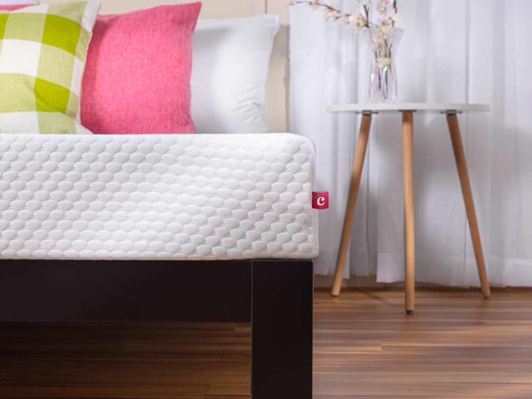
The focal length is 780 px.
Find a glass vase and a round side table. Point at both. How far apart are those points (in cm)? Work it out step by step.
Glass vase: at (383, 63), depth ≈ 210.1 cm
Round side table: at (408, 184), depth ≈ 207.2 cm
Gap across the image ≈ 33.1 cm
Depth gap = 210.1 - 207.2 = 2.9 cm
Total distance = sqrt(gap across the image^2 + depth gap^2) = sqrt(33.1^2 + 2.9^2) = 33.2 cm
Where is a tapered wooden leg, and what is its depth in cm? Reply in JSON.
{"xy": [407, 209], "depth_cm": 206.6}
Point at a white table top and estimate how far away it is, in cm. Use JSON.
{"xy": [408, 107], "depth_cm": 201.4}
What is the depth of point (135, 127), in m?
1.904
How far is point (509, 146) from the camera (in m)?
2.258
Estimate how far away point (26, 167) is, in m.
1.413
